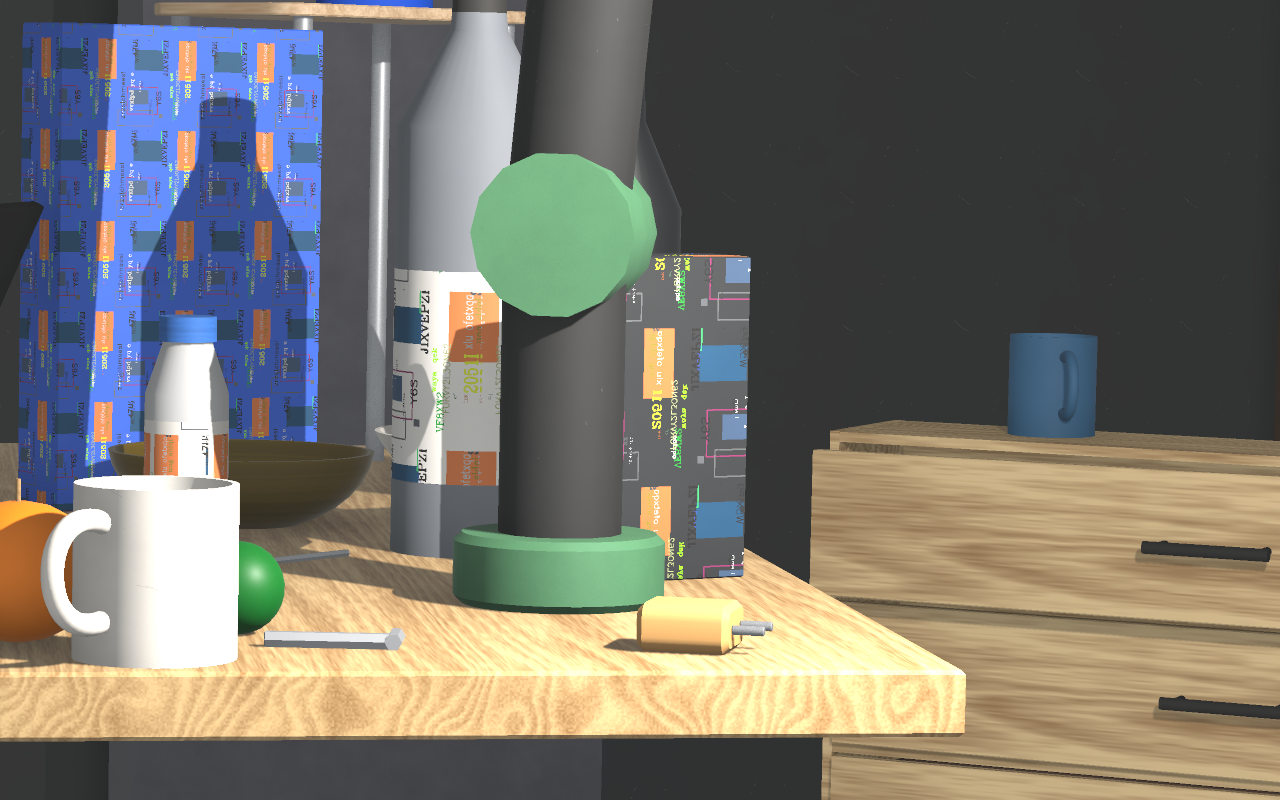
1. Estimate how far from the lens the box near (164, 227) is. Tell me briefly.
About 2.49 meters.
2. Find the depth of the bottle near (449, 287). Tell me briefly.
2.24 meters or so.
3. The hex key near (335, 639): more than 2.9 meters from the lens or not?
no
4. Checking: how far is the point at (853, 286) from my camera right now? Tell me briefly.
5.81 meters, roughly.
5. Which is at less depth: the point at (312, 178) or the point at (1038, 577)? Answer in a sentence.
I'd say the point at (312, 178).
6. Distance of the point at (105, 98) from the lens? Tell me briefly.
2.46 meters from the camera.
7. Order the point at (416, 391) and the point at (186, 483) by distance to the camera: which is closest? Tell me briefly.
the point at (186, 483)
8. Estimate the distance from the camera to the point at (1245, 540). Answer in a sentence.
That's 3.54 meters.
